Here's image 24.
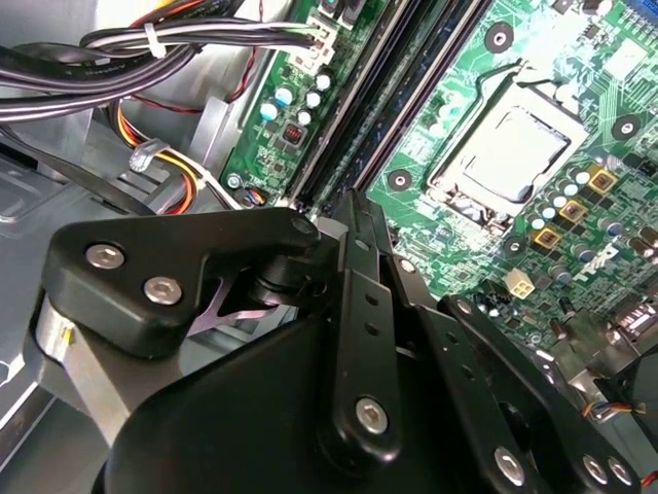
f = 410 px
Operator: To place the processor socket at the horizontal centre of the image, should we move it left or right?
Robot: left
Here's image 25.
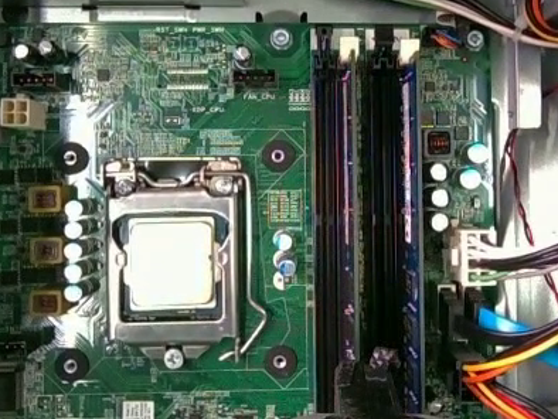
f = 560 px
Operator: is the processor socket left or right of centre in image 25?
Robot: left
